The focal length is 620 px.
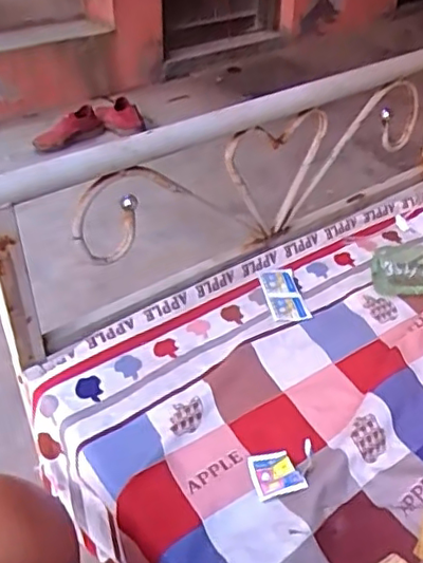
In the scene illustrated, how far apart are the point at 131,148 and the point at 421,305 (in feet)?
1.31

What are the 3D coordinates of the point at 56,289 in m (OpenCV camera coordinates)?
(-0.340, 0.018, 1.388)

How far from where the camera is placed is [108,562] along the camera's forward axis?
2.757 feet

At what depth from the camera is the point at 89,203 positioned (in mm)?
648

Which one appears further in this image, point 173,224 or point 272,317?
point 173,224

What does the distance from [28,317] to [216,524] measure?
28.4 cm

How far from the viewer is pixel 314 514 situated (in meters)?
0.53

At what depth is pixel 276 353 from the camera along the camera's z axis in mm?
706

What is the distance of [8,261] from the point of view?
0.60 meters

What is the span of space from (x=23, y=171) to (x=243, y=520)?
1.219ft

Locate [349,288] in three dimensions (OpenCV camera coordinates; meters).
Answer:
(0.177, 0.009, 0.792)

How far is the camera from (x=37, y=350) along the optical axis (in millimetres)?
687

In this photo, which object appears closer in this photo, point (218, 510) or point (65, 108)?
point (218, 510)

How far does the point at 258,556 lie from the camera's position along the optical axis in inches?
20.08

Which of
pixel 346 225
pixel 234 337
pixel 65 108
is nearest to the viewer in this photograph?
pixel 234 337

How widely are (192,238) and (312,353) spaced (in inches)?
33.44

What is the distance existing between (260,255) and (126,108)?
3.531ft

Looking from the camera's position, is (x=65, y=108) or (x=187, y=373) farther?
(x=65, y=108)

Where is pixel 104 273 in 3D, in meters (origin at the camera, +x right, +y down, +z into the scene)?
(-0.236, -0.019, 1.382)

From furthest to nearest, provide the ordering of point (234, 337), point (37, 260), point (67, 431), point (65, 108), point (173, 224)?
point (65, 108) → point (173, 224) → point (37, 260) → point (234, 337) → point (67, 431)

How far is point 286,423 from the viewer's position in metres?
0.62

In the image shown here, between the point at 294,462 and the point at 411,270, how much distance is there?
0.31 m

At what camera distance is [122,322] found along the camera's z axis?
71.5 centimetres
